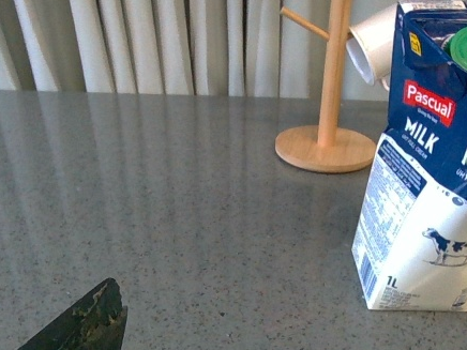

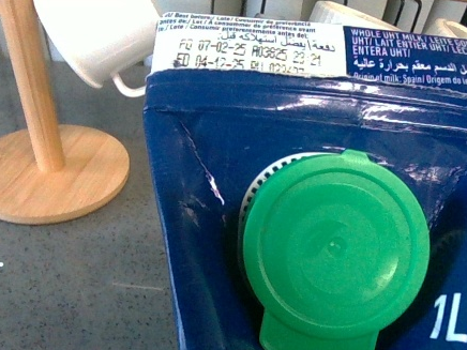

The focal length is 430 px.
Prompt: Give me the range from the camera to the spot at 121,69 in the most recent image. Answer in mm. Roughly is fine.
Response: 312 mm

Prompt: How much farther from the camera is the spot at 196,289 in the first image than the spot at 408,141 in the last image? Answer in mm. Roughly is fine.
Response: 242 mm

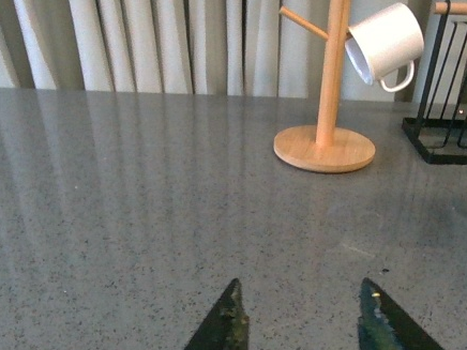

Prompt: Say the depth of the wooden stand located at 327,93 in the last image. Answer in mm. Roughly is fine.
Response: 495 mm

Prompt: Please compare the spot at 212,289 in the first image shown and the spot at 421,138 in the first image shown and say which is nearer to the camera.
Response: the spot at 421,138 in the first image shown

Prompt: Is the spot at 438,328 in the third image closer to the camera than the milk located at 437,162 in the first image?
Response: no

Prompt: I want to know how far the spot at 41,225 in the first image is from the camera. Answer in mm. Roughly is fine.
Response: 393 mm

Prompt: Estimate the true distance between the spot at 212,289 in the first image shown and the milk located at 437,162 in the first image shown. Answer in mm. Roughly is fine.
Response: 179 mm

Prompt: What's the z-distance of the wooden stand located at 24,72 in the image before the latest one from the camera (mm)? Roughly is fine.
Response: 308 mm

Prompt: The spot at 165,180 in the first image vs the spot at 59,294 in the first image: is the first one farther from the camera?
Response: yes

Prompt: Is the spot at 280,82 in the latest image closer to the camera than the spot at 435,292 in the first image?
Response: no

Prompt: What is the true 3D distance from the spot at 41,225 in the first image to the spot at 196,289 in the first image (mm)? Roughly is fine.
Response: 170 mm

